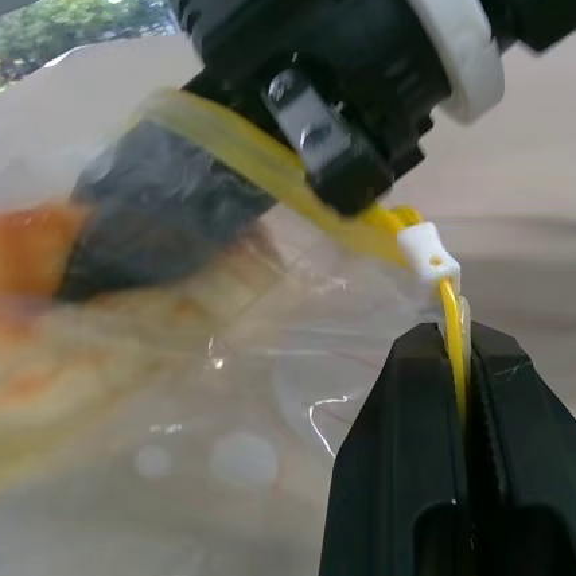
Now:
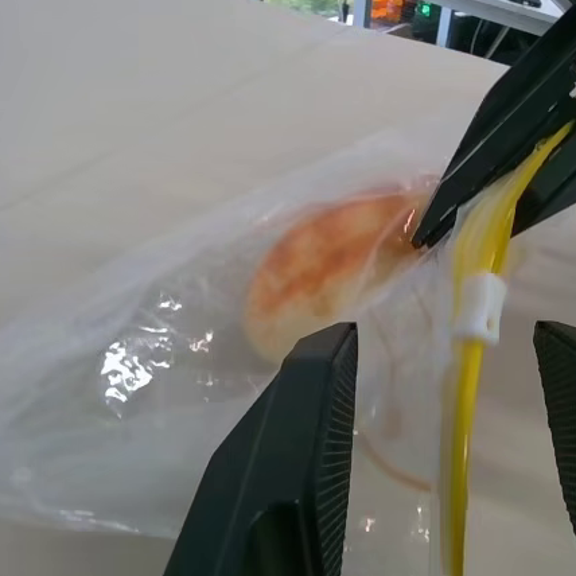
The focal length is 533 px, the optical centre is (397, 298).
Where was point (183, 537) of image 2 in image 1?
on the gripper
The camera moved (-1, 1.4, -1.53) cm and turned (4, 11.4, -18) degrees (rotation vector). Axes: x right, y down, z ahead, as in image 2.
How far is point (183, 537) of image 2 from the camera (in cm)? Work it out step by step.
Same point in image 1: it moves with the camera, so can't triangulate
Estimated depth ≈ 5.9 cm
